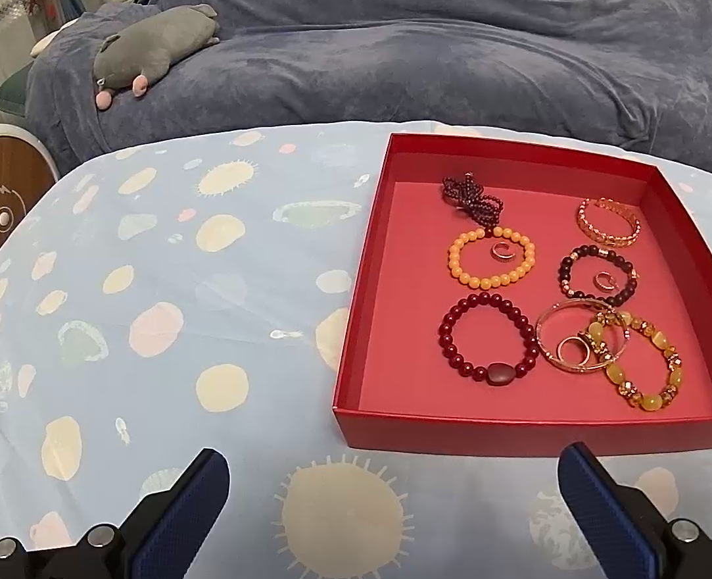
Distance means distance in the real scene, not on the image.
What is the direct line distance between the spot at pixel (600,183) and the spot at pixel (565,437)?
24.9 centimetres
What is the direct line distance between the spot at pixel (461,458) and the spot at pixel (686,340)?
18.4 centimetres
What is the direct line distance between the spot at pixel (679,71) and the spot at pixel (361,140)?
99.6 centimetres
distance camera the spot at pixel (461,458)
18.6 centimetres
What is the depth value of the spot at pixel (361,140)?
41.2 centimetres
Is the spot at pixel (657,519) further away from the camera than the spot at pixel (679,71)?
No
Which of the spot at pixel (600,183) or the spot at pixel (686,340) is the shorter distance from the camera?
The spot at pixel (686,340)
How far away from the viewer does the spot at pixel (565,437) sit?
15.4 centimetres
